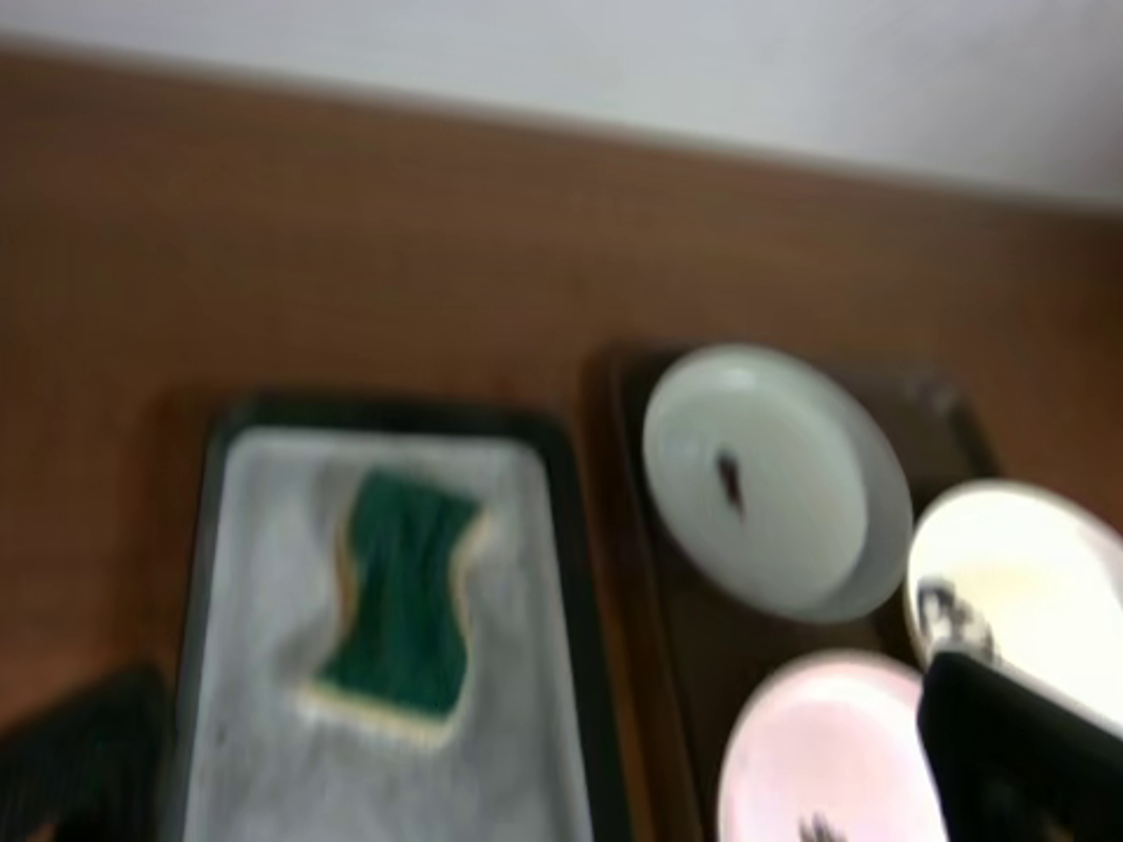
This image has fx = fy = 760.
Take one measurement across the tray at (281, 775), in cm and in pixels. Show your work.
True span: about 19.6 cm
Opposite edges: (188, 618), (597, 618)
Span in pixels = 597 - 188 = 409 px
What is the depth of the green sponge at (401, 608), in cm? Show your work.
True span: about 11.5 cm
Opposite edges: (377, 728), (427, 486)
Span in pixels = sqrt((427 - 377)^2 + (728 - 486)^2) = 247 px
Depth = focal length * true span / span in pixels = 760 * 11.5 / 247 = 35.4 cm
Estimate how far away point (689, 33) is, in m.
0.604
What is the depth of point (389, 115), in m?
0.587
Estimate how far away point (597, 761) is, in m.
0.358
